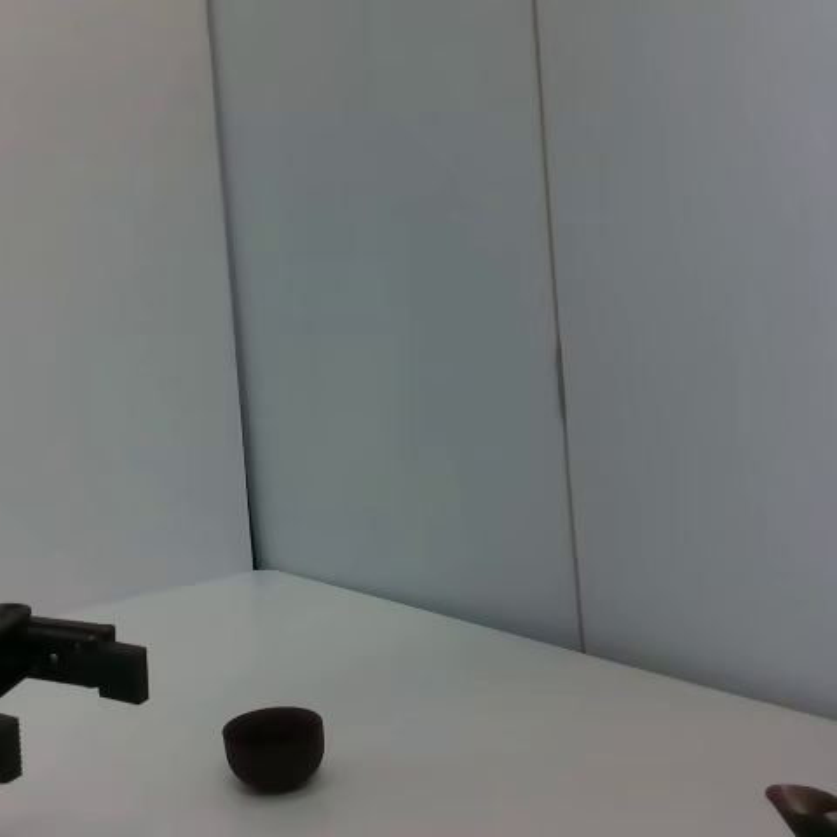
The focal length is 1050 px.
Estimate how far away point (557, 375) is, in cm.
70.2
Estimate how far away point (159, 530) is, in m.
0.969
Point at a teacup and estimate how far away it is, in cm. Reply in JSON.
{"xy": [276, 745], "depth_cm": 51.3}
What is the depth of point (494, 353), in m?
0.745
